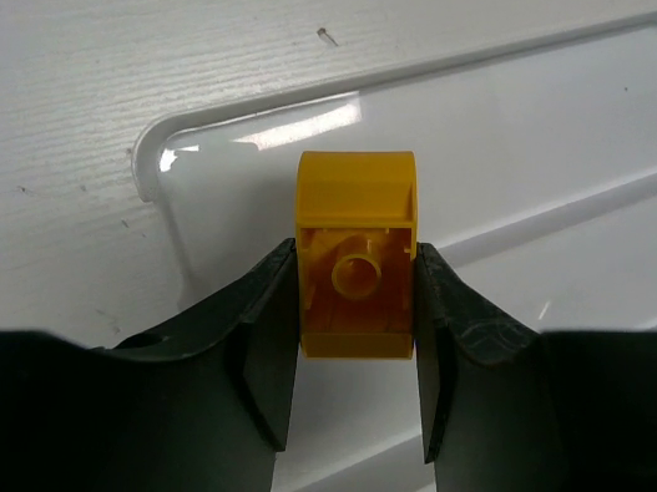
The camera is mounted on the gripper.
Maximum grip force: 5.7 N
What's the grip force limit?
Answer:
5.7 N
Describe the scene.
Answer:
Two dark gripper fingers hold a yellow-orange toy brick with a round tube visible in its hollow side. Below it is a shiny white object with a raised rim, like a tray, on a pale wood-grained surface. A few small dark specks are scattered around.
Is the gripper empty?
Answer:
No, it's holding something.
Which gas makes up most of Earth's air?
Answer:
Nitrogen
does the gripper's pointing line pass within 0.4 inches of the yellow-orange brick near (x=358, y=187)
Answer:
no
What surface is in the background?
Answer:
A pale, wood-grained surface
